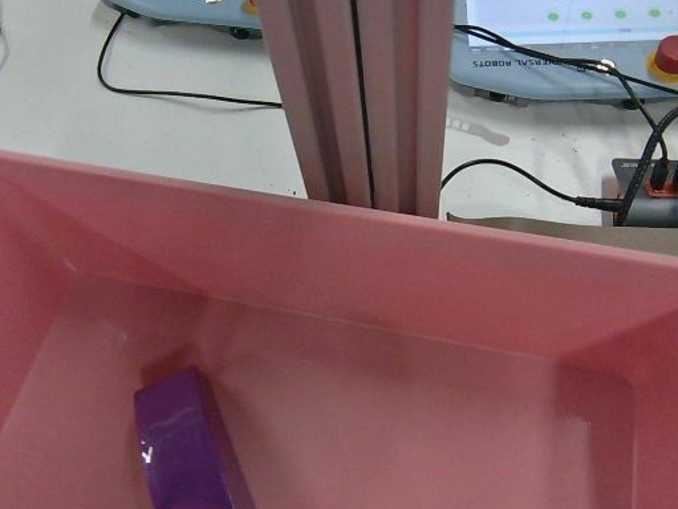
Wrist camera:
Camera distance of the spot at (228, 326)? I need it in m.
0.326 m

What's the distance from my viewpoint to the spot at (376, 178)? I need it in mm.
267 mm

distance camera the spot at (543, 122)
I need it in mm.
500 mm

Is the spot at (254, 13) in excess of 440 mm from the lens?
yes

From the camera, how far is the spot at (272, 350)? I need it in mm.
317 mm

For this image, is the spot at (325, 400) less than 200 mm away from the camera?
no

